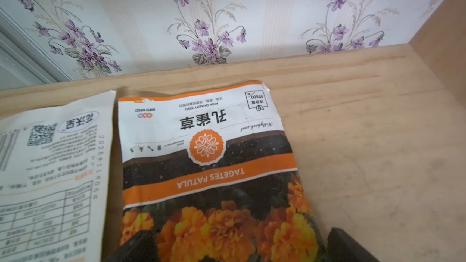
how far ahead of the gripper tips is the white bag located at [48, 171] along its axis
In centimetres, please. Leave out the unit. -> 3
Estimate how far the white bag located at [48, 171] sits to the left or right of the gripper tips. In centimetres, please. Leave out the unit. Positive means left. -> +12
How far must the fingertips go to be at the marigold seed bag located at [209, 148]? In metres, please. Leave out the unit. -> 0.05
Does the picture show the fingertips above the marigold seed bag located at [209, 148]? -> no
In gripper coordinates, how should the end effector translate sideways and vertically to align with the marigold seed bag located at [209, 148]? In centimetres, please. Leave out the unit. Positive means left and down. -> +2, -3
